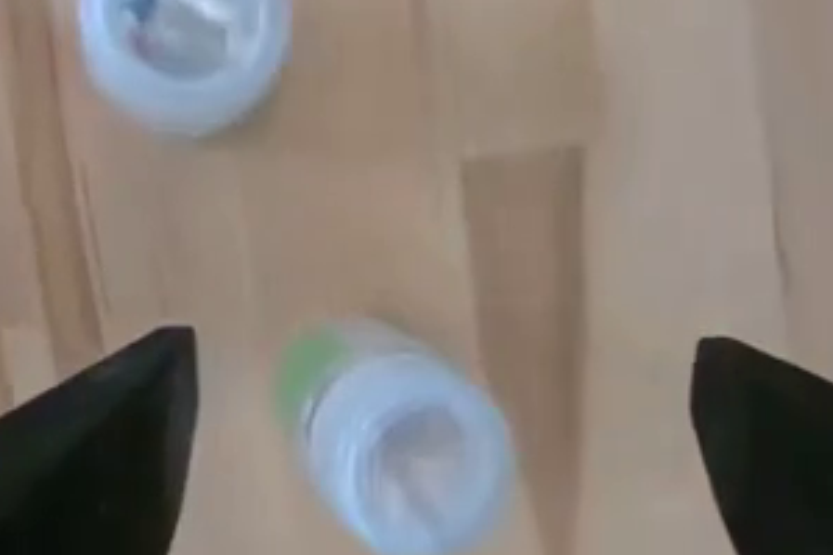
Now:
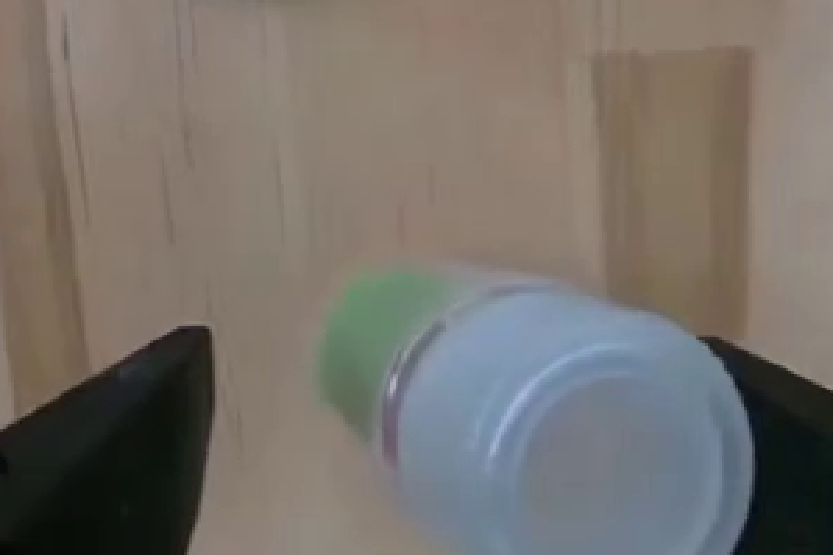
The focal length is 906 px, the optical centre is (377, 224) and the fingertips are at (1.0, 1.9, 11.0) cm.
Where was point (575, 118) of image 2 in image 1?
[449, 207]
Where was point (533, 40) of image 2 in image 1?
[416, 153]
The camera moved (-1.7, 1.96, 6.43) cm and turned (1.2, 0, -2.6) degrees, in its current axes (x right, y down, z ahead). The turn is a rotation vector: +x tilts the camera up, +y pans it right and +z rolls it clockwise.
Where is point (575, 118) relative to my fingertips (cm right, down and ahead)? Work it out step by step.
In image 1: (449, 207)
Lens distortion: small
With the camera's turn undone = (449, 207) rotated by (-1.2, 0, 2.6) degrees = (449, 229)
Disparity in x = 449 - 575 = -126 px
Pixels from centre = 449 - 377 = 72 px
Depth = (focal length × move right - pixels from centre × move ahead) / disparity = (906 × (-1.7) - 72 × 6.43) / (-126) = (-1540.2 - 462.96) / (-126) = -2003.16 / (-126) = 15.9 cm
Right of the camera = (x - centre x) × depth / focal length = (575 - 377) × 15.9 / 906 = 3.5 cm
Down from the camera = (y - centre y) × depth / focal length = (118 - 224) × 15.9 / 906 = -1.9 cm
Offset = (right, down, depth) - fingertips = (3.5, -1.9, 15.9) - (1.0, 1.9, 11.0) = (2.5, -3.8, 4.9) cm
Would closing now pinch that exact spot? no
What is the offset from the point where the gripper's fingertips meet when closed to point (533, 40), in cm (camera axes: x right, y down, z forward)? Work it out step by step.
In image 1: (416, 153)
Lens distortion: small
With the camera's turn undone = (416, 153) rotated by (-1.2, 0, 2.6) degrees = (419, 174)
Disparity in y = 174 - 40 = 134 px
Pixels from centre = 174 - 224 = -50 px
Depth = (focal length × move down - pixels from centre × move ahead) / disparity = (906 × 1.96 - (-50) × 6.43) / 134 = (1775.76 - (-321.5)) / 134 = 2097.26 / 134 = 15.7 cm
Right of the camera = (x - centre x) × depth / focal length = (533 - 377) × 15.7 / 906 = 2.7 cm
Down from the camera = (y - centre y) × depth / focal length = (40 - 224) × 15.7 / 906 = -3.2 cm
Offset = (right, down, depth) - fingertips = (2.7, -3.2, 15.7) - (1.0, 1.9, 11.0) = (1.7, -5.1, 4.7) cm
Would closing now pinch that exact spot? no
